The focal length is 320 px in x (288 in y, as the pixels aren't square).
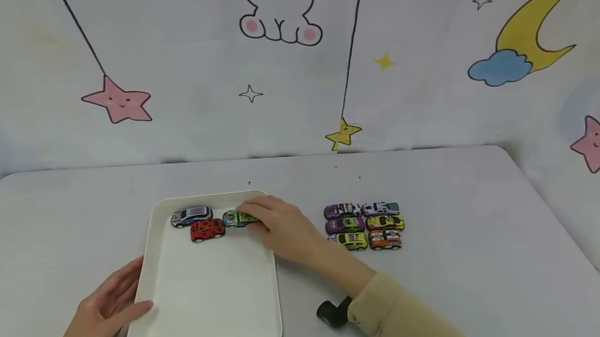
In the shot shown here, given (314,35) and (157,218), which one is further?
(157,218)

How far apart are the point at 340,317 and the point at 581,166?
487 millimetres

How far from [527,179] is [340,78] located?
46.0 cm

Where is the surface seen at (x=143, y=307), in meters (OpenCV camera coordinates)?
(-0.199, 0.198, 0.430)

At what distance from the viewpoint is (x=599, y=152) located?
1.601ft

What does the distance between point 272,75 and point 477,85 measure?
1.188 ft

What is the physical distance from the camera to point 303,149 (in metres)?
0.655

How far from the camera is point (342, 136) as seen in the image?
653 millimetres

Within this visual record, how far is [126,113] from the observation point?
558 mm

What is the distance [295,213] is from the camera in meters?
0.459

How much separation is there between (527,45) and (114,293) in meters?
0.728

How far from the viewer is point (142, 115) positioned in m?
0.567

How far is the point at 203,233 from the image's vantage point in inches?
20.79

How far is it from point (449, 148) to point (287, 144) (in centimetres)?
35.8

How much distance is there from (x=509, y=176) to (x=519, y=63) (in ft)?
0.924

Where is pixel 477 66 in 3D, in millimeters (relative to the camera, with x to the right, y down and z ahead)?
(300, -192, 530)

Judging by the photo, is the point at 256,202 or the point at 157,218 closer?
the point at 256,202

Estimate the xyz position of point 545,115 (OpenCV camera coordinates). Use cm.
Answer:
(46.7, -11.1, 58.7)

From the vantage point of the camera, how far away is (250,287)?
482 millimetres

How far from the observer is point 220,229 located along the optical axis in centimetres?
53.3
